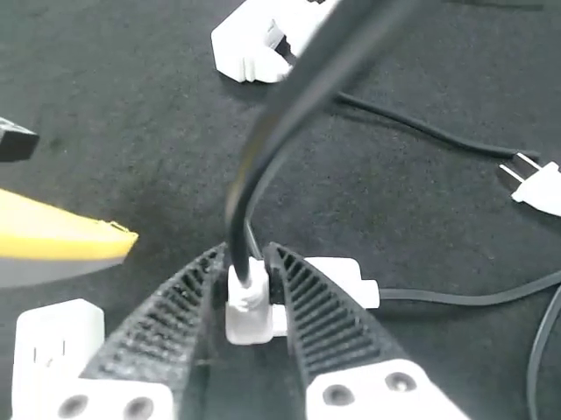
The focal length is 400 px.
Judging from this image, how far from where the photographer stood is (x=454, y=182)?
0.21m

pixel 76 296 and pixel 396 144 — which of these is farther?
pixel 396 144

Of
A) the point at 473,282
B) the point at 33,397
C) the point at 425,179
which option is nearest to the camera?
the point at 33,397

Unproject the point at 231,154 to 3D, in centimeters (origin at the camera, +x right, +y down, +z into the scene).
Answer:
(-2.4, -2.7, 22.0)

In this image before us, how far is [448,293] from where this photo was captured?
0.18 m

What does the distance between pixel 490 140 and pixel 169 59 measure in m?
0.20

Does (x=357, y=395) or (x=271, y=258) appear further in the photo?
(x=271, y=258)

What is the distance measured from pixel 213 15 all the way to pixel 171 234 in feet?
0.52

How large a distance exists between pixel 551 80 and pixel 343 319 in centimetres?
22.4

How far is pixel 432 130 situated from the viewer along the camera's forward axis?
0.22 metres

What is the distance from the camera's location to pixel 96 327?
0.17 m

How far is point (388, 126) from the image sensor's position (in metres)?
0.22

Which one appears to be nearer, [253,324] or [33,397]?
[253,324]

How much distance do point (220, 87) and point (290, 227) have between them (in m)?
0.10

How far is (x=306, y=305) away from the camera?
99mm

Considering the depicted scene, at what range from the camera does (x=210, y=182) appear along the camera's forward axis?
213 mm

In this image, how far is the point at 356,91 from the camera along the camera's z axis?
0.23 meters

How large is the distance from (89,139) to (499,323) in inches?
9.02

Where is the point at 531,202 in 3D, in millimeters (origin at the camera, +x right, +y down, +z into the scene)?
(126, -1, 197)

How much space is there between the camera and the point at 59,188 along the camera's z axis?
0.21 m

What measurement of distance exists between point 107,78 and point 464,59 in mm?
218

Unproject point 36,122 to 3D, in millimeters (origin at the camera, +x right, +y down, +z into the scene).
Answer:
(-140, -48, 235)

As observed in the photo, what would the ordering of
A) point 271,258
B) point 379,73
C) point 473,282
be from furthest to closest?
point 379,73, point 473,282, point 271,258
